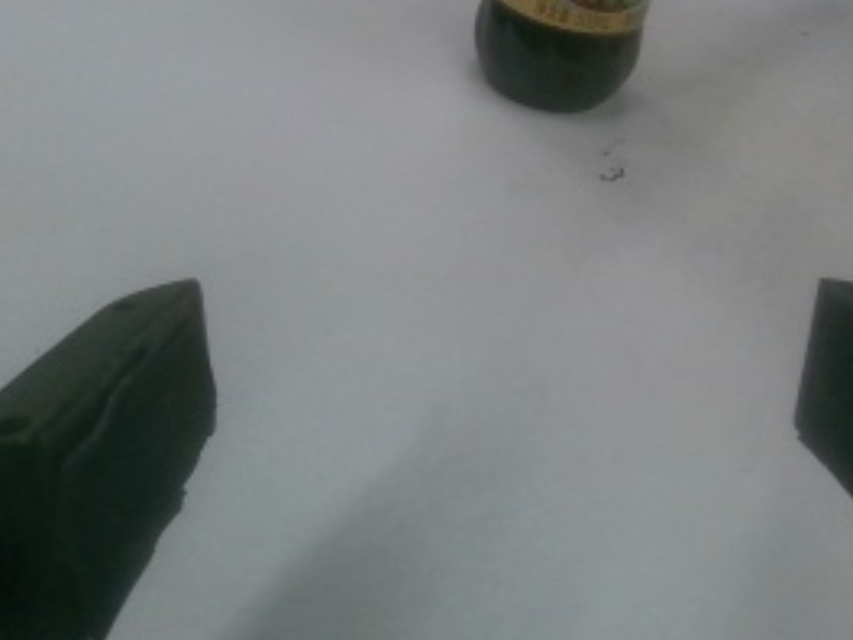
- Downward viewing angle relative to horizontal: 49 deg
